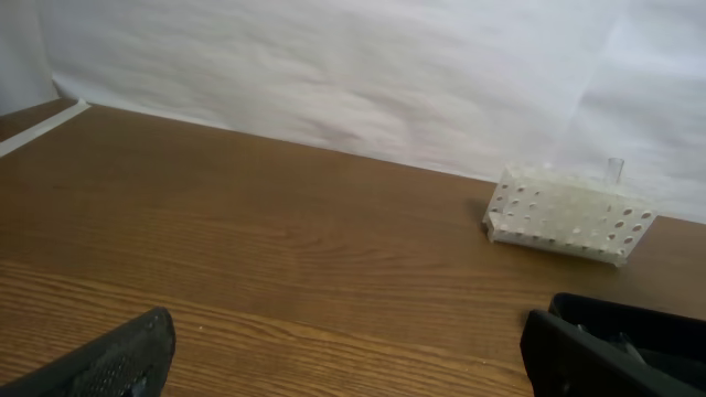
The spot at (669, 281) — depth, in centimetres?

Approximately 45.6 cm.

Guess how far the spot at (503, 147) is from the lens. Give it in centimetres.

Approximately 60.5 cm.

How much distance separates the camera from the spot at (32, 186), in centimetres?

Approximately 41.7 cm.

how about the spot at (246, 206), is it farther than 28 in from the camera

No.

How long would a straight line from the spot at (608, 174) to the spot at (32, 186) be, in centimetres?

Approximately 84.2 cm.

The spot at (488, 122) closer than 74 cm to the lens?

Yes.

